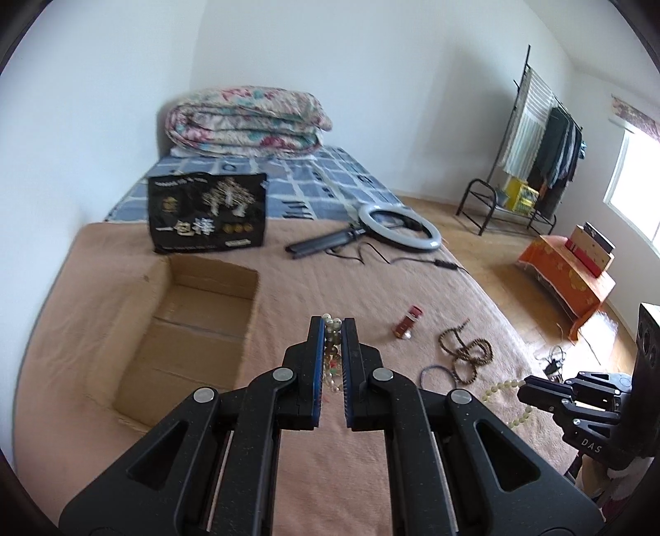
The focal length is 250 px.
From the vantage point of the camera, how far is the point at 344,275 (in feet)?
1.619

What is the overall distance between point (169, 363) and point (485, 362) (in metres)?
0.496

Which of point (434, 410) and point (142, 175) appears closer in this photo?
point (434, 410)

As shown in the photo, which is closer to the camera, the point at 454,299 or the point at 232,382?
the point at 232,382

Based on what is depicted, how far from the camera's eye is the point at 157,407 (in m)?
0.208

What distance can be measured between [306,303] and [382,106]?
157.8 centimetres

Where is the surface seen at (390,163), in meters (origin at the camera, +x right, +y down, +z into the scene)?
(0.441, -0.723, 1.765)

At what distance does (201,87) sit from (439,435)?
1.669 m

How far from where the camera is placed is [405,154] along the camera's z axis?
1.751 m

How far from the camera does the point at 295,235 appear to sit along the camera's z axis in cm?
56.5

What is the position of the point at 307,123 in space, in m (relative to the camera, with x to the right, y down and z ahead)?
(-0.101, -0.594, 0.995)

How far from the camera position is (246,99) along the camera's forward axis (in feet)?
2.791

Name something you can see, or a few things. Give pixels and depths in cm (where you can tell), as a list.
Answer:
- black bag (206, 217): 42.6 cm
- clothes rack (536, 149): 147.1 cm
- pearl necklace (332, 355)
- folded quilt (248, 124): 94.0 cm
- orange stool (573, 268)

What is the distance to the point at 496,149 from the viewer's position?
6.126 ft

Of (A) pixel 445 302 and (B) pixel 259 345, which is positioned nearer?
(B) pixel 259 345

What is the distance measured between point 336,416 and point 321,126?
1.098m

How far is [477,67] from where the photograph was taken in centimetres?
133.6

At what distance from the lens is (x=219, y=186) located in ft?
1.356
